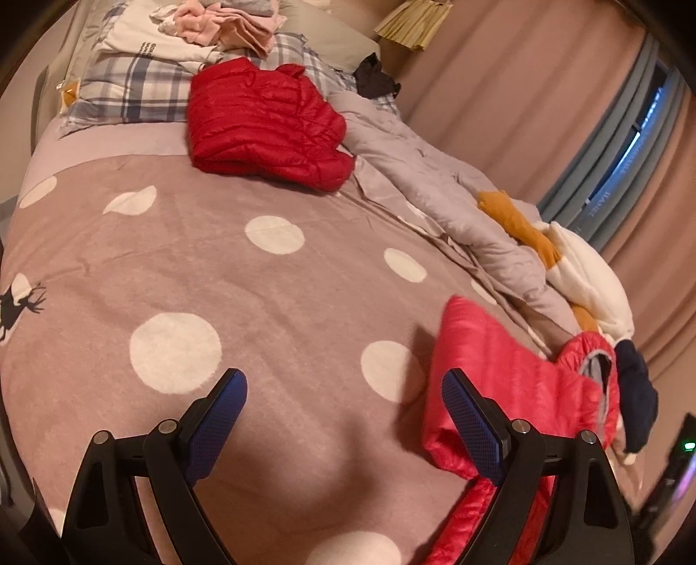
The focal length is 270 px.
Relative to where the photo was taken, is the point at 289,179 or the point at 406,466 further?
the point at 289,179

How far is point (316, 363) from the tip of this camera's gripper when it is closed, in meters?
0.079

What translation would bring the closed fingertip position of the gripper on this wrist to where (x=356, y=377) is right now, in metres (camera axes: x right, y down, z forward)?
(0.007, 0.030, 0.082)

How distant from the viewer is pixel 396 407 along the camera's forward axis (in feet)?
0.687

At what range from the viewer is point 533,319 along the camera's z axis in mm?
426

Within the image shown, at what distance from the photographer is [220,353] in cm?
17.1

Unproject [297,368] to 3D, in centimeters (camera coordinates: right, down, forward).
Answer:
(-3.7, 5.2, 19.3)

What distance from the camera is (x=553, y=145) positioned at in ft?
2.658

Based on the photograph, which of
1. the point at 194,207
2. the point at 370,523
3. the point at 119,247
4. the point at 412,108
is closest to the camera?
the point at 370,523

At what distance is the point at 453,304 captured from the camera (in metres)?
0.235

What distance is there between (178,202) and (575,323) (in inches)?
27.31

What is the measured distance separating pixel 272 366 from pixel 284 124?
1.223ft

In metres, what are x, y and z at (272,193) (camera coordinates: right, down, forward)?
(-0.104, -0.144, 0.339)

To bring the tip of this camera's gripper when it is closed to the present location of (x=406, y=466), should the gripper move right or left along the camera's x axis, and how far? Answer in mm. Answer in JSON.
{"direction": "right", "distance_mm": 45}

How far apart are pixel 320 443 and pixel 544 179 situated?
4.431 ft

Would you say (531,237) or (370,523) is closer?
(370,523)

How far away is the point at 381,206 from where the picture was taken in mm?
462

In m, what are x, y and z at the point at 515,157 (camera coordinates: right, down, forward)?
(0.795, -0.672, 0.960)

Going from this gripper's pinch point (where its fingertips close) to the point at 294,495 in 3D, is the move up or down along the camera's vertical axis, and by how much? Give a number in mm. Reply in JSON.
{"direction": "down", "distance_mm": 86}

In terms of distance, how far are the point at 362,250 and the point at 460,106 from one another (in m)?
1.253

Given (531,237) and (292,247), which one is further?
(531,237)

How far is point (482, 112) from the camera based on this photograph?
0.961 meters

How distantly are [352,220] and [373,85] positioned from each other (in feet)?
2.936

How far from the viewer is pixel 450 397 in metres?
0.100

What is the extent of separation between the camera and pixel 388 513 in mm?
141

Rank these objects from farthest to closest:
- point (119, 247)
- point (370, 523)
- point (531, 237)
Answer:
point (531, 237)
point (119, 247)
point (370, 523)

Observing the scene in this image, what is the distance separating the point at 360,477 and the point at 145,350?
0.559 ft
